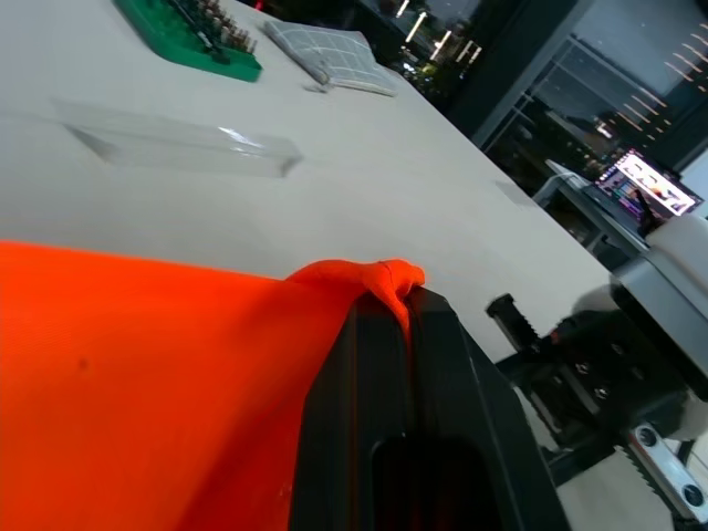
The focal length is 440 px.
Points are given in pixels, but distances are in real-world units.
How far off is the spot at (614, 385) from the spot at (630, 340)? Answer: ~1.7 centimeters
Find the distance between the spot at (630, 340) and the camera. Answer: ~15.4 centimeters
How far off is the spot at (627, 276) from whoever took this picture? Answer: ~15.1 centimeters
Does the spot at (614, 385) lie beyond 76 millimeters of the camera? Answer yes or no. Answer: Yes
